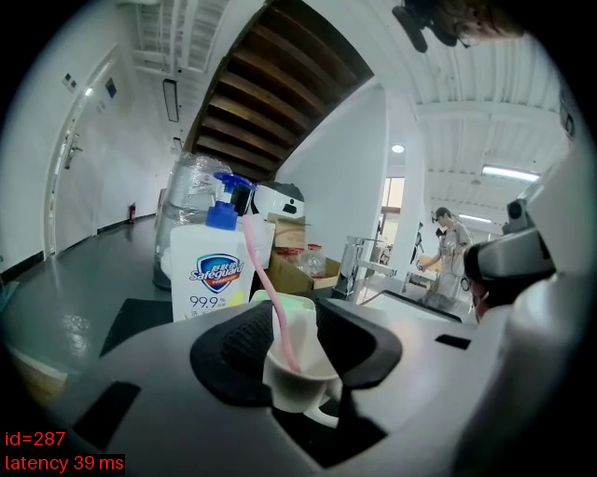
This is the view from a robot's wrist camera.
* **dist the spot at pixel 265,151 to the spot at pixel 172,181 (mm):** 1291
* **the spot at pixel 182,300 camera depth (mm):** 102
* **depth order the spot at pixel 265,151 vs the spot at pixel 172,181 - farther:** spot at pixel 265,151
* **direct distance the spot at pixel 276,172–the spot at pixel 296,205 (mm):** 1072
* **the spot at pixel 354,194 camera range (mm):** 1177
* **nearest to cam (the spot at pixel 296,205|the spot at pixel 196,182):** spot at pixel 196,182
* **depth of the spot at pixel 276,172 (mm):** 2110
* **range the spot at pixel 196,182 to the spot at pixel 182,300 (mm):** 1113
